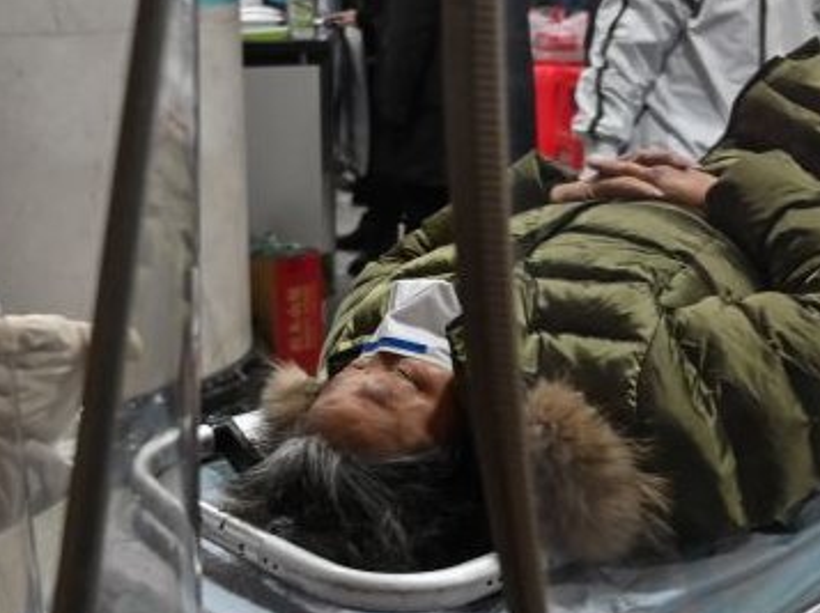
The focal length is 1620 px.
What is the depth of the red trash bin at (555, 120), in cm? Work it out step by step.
Endpoints: (563, 60), (564, 165)
True size ≈ 16.6 cm
Apparent size = √((564 − 563)² + (165 − 60)²) = 105 px
Distance = focal length × true size / apparent size = 1620 × 16.6 / 105 = 256.1 cm
